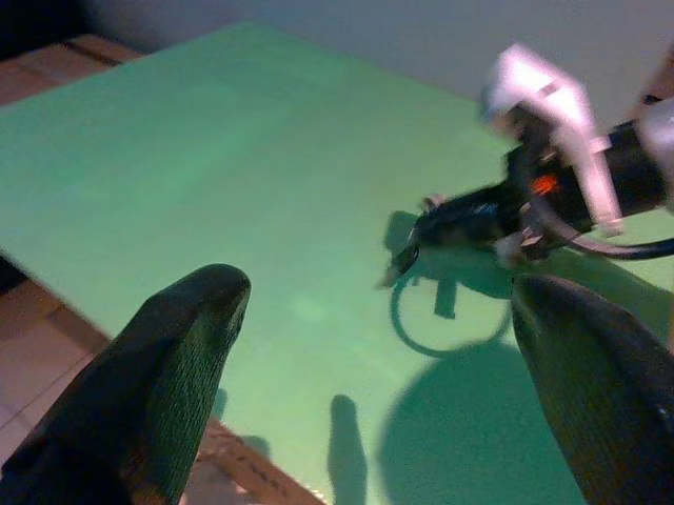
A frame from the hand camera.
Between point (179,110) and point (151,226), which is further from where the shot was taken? point (179,110)
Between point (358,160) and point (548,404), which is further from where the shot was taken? point (358,160)
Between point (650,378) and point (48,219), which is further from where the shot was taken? point (48,219)
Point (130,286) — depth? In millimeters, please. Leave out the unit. 306
